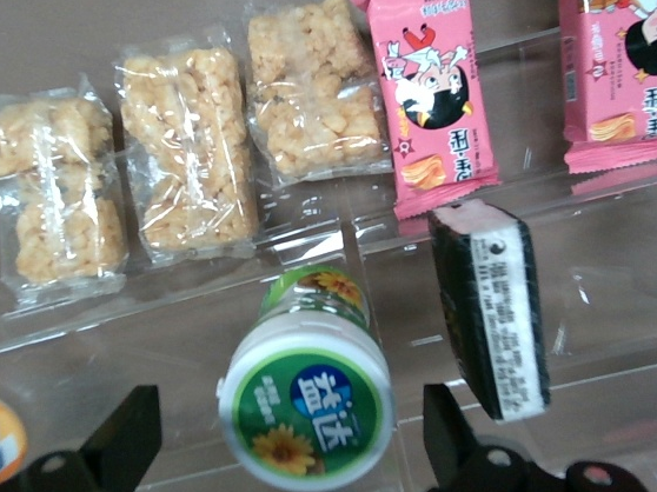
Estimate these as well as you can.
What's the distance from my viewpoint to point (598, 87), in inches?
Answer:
8.5 inches.
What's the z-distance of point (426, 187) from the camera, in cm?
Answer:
23.2 centimeters.
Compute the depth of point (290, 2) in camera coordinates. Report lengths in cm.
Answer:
27.2 centimeters.
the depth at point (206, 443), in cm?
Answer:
32.9 centimeters.
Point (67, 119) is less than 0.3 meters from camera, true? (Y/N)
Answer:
Y.
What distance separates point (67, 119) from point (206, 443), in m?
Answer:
0.235 meters.
